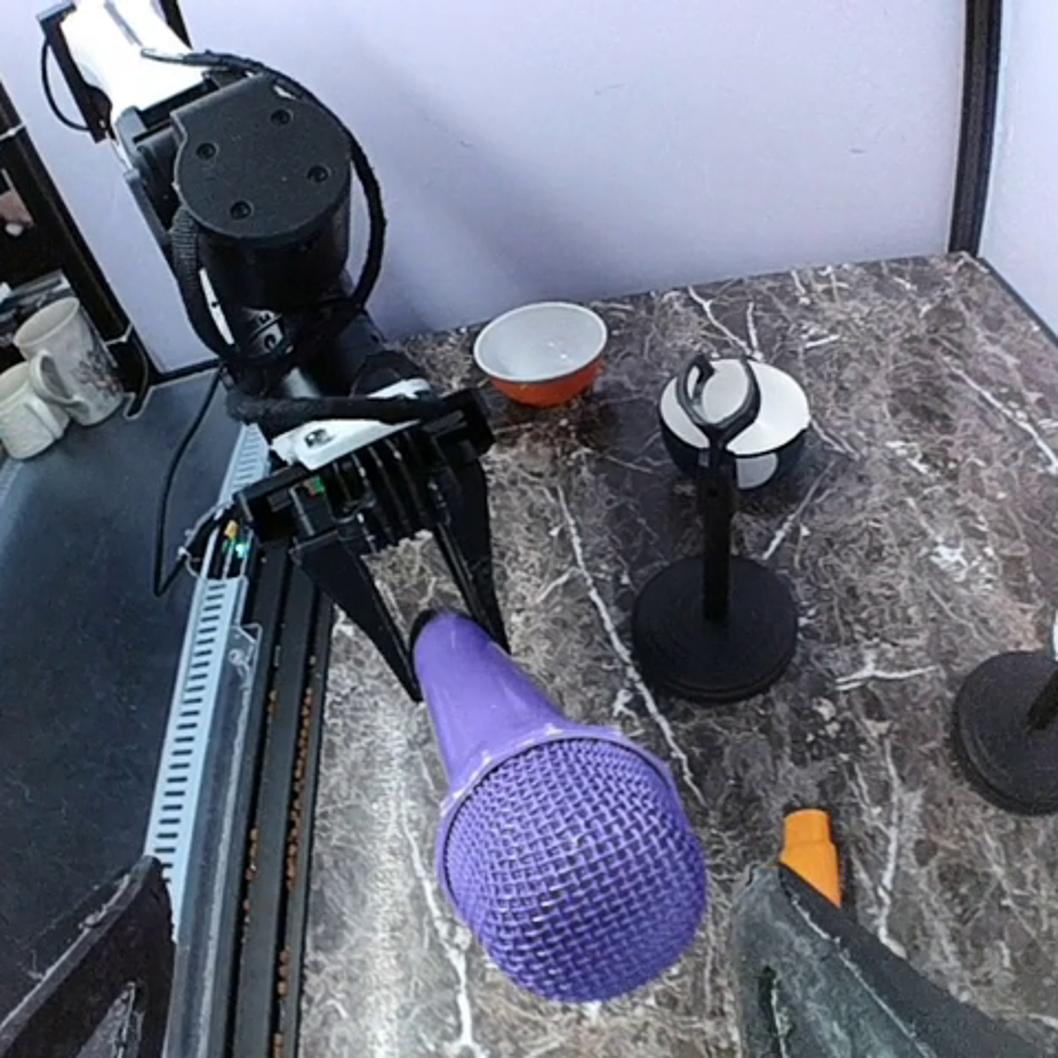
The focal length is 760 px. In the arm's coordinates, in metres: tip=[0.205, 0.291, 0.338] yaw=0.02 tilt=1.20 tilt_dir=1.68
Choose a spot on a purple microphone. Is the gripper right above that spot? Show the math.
Purple microphone: at (569, 860)
Spot straight below the gripper: (482, 945)
Error right in the picture ≈ 0.016 m
Error up in the picture ≈ 0.012 m
Picture right, in the arm's axes = (cos(yaw), sin(yaw)) = (cos(0.02), sin(0.02)) = (1.000, 0.020)
Picture up, in the arm's axes = (-sin(yaw), cos(yaw)) = (-0.020, 1.000)
Move = error right × picture right + error up × picture up = 0.016 × (1.000, 0.020) + 0.012 × (-0.020, 1.000) = (0.016, 0.012) m
Goal = tip + move = (0.205, 0.291) + (0.016, 0.012) = (0.221, 0.303) m
Length of the move = √(0.016² + 0.012²) = 0.02000 m
Lined up (within 0.02 m)? 0.02000 ≥ 0.02, so no
